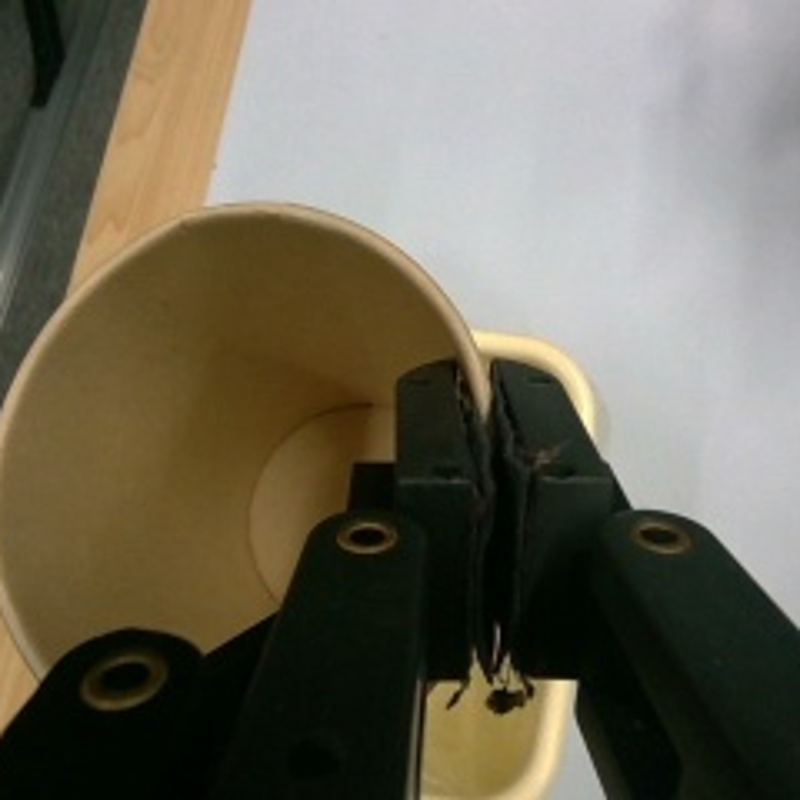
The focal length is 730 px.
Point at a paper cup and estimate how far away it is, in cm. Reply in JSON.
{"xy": [198, 408], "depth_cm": 17.8}
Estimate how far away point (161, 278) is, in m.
0.14
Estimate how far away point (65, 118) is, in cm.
135.5
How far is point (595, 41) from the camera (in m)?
0.45
